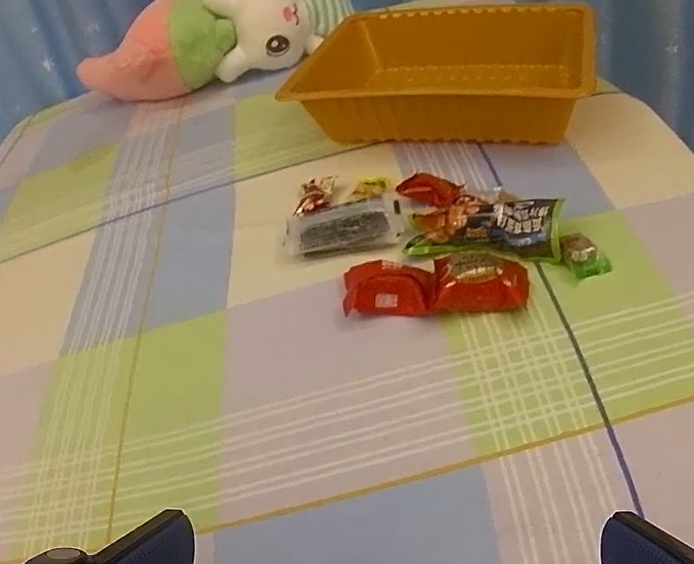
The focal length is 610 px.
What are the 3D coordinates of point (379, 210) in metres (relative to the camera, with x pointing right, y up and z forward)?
(0.024, 0.053, 0.465)

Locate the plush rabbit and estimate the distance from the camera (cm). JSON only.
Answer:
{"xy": [233, 36], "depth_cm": 73.4}

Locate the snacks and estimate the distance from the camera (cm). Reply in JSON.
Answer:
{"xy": [442, 241], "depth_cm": 43.5}

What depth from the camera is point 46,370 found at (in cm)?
45.7

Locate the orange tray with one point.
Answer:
(450, 73)

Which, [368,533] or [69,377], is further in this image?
[69,377]

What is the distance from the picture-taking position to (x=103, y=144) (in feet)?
2.427

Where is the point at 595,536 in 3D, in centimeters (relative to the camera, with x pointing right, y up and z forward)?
(11.9, -12.0, 26.6)

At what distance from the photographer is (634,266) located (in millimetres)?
391

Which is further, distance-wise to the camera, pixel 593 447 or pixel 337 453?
pixel 337 453

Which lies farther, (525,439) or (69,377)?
(69,377)

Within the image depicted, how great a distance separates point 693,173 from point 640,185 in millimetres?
53

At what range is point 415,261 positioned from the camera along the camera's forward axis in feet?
1.458

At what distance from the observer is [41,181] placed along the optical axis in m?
0.714

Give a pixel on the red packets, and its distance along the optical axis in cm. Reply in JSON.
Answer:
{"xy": [438, 288], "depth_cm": 38.3}

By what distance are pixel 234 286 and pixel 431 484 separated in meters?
0.229

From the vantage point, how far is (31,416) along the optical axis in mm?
423

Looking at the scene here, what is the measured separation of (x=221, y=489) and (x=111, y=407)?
12.0cm

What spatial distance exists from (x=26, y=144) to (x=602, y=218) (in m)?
0.798

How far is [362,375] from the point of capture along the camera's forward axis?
378 mm

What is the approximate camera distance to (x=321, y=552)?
0.297m
